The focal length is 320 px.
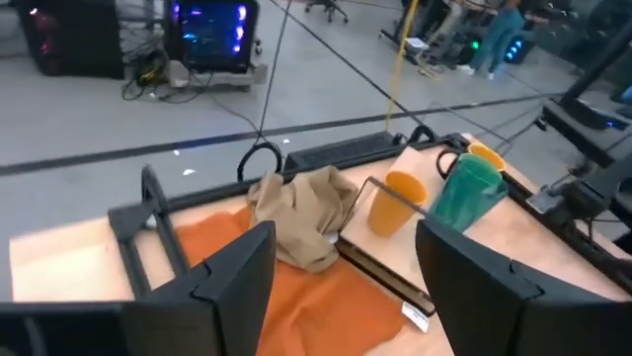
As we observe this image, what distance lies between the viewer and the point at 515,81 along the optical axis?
16.464 feet

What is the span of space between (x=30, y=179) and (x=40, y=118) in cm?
49.4

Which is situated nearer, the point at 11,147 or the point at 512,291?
the point at 512,291

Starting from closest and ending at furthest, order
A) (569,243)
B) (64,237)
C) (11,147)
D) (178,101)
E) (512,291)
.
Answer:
(512,291)
(64,237)
(569,243)
(11,147)
(178,101)

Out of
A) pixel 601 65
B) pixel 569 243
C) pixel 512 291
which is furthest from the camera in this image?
pixel 601 65

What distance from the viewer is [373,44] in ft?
14.604

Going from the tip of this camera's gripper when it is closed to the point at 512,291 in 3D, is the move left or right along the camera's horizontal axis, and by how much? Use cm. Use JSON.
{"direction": "right", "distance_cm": 2.8}

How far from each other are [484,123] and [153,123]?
3.428 m

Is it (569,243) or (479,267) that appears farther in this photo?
(569,243)

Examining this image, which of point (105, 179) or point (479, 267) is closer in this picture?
point (479, 267)

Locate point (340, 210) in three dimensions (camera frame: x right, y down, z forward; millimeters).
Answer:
(37, 50, 542)

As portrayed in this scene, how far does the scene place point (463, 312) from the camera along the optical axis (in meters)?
0.079

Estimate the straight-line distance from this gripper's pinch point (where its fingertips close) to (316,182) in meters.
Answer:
0.425

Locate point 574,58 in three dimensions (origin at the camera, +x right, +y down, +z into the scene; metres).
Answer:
(3.857, -1.835, 4.755)

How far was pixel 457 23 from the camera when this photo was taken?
432.5 centimetres

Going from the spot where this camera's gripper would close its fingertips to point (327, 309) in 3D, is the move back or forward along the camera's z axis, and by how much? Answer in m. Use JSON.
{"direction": "forward", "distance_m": 0.367}

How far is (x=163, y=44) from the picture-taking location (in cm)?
228.7

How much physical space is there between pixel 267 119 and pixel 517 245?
6.424ft

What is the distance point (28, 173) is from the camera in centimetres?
147.1

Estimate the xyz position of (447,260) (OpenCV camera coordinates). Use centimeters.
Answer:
(3.5, 2.1, 8.5)

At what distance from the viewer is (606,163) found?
3.381 feet

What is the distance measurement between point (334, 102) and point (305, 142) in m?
0.781

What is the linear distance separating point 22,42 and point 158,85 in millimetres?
905

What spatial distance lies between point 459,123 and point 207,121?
267.0 cm

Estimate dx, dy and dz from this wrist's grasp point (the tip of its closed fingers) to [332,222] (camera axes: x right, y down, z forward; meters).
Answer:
(0.013, 0.050, 0.431)

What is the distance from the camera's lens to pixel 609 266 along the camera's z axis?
76.5 cm

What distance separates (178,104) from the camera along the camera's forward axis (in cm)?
218.4
